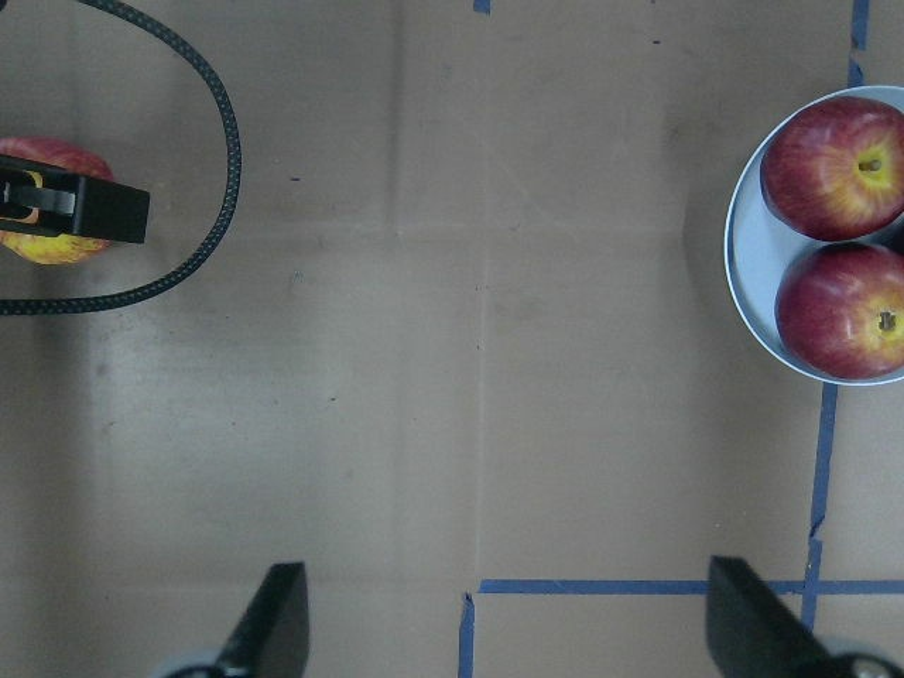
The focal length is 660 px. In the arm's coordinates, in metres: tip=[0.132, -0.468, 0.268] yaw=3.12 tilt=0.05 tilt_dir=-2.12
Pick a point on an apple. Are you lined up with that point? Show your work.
Apple: pixel (834, 165)
Spot straight below the gripper: (466, 405)
Gap right in the image ≈ 0.195 m
Gap up in the image ≈ 0.135 m
Image right, in the arm's axes = (cos(yaw), sin(yaw)) = (cos(3.12), sin(3.12)) = (-1.000, 0.022)
Image up, in the arm's axes = (-sin(yaw), cos(yaw)) = (-0.022, -1.000)
Move = gap right * image right + gap up * image up = 0.195 * (-1.000, 0.022) + 0.135 * (-0.022, -1.000) = (-0.198, -0.131) m
New position = tip + move = (0.132, -0.468) + (-0.198, -0.131) = (-0.066, -0.599) m
Length of the move = sqrt((-0.198)^2 + (-0.131)^2) = 0.237 m
Lined up (within 0.02 m)? 0.237 >= 0.02, so no
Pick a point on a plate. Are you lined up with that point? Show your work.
Plate: pixel (760, 246)
Spot straight below the gripper: (466, 405)
Gap right in the image ≈ 0.187 m
Gap up in the image ≈ 0.098 m
Image right, in the arm's axes = (cos(yaw), sin(yaw)) = (cos(3.12), sin(3.12)) = (-1.000, 0.022)
Image up, in the arm's axes = (-sin(yaw), cos(yaw)) = (-0.022, -1.000)
Move = gap right * image right + gap up * image up = 0.187 * (-1.000, 0.022) + 0.098 * (-0.022, -1.000) = (-0.189, -0.094) m
New position = tip + move = (0.132, -0.468) + (-0.189, -0.094) = (-0.057, -0.562) m
Length of the move = sqrt((-0.189)^2 + (-0.094)^2) = 0.211 m
Lined up (within 0.02 m)? 0.211 >= 0.02, so no
